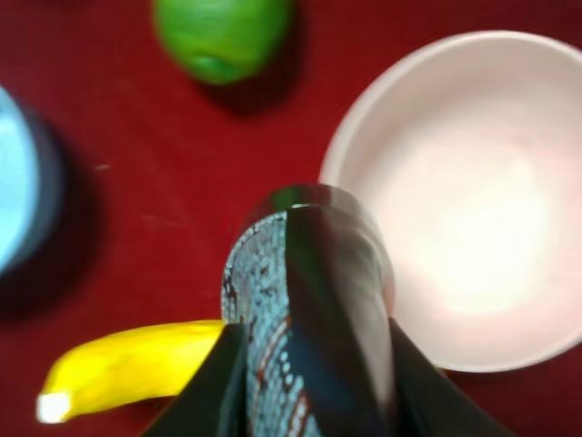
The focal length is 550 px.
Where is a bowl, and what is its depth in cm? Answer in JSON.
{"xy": [457, 147], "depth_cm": 31.0}
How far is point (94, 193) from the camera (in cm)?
31.0
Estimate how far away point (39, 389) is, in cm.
31.6
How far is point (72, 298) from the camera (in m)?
0.313
